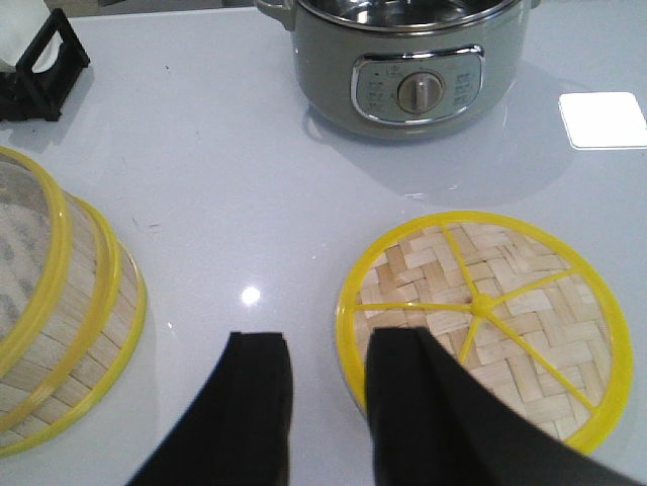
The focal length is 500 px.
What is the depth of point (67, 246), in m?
0.326
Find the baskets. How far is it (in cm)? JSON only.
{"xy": [56, 315], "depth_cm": 32.8}
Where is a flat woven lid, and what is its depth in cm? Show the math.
Position in the image: (505, 315)
Edges: (339, 297), (631, 350)
Size in the image = sqrt((631 - 339)^2 + (350 - 297)^2) = 297 px
Physical size: about 22.0 cm
Distance from the camera = focal length * physical size / size in the image = 500 * 22.0 / 297 = 37.0 cm
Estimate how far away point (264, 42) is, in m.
0.673
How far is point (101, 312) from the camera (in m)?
0.375
